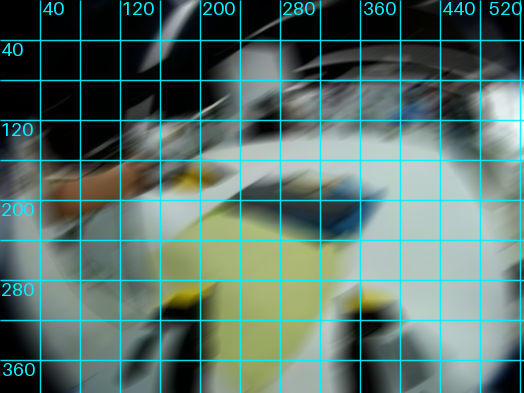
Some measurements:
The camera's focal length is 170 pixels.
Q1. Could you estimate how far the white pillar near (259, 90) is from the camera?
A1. 2665 millimeters

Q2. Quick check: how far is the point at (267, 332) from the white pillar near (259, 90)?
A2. 3417 millimeters

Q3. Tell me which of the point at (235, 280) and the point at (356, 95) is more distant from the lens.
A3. the point at (356, 95)

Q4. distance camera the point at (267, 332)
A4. 151 millimeters

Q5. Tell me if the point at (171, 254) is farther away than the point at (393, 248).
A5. yes

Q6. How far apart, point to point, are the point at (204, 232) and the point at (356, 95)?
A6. 6375 millimeters

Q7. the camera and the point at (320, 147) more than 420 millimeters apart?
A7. yes

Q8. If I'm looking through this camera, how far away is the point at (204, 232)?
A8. 354 millimeters

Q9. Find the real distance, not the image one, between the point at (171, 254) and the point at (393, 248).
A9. 405 millimeters

